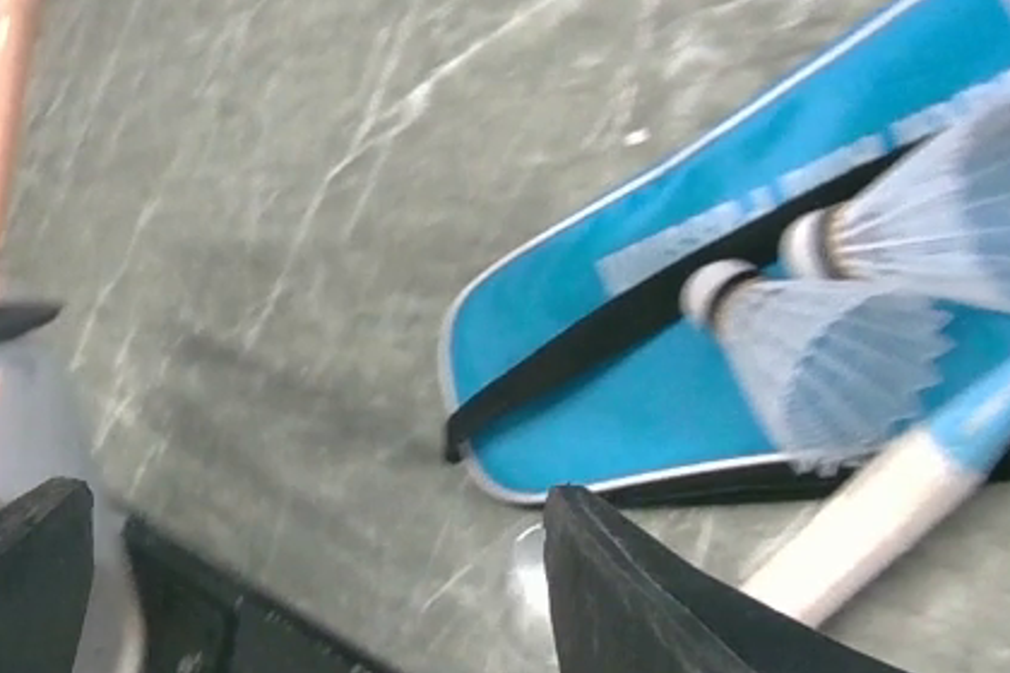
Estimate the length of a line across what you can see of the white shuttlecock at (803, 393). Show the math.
True span ≈ 5.7 cm
Opposite edges: (792, 463), (821, 280)
Span in pixels = √((821 - 792)² + (463 - 280)²) = 185 px
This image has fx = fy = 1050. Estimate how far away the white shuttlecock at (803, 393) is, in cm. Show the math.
Distance from the camera = focal length × true span / span in pixels = 1050 × 5.7 / 185 = 32.4 cm
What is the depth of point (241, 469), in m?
0.57
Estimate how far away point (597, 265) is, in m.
0.41
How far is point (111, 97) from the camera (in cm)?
68.7
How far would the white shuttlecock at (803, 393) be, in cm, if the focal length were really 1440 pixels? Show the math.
Distance from the camera = focal length × true span / span in pixels = 1440 × 5.7 / 185 = 44.4 cm
